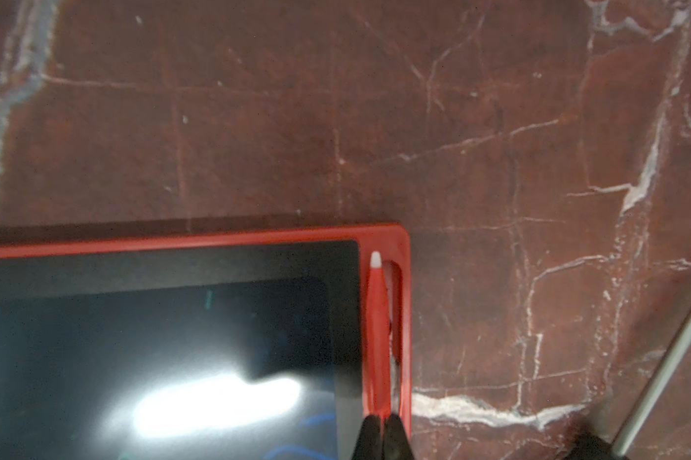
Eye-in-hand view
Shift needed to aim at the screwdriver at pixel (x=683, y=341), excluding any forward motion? 112 millimeters right / 2 millimeters up.
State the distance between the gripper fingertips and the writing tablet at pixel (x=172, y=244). 74 millimeters.
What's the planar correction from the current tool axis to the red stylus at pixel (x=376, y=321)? 2 millimeters left / 25 millimeters up.
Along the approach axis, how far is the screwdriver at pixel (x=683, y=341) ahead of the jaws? 34 millimeters.
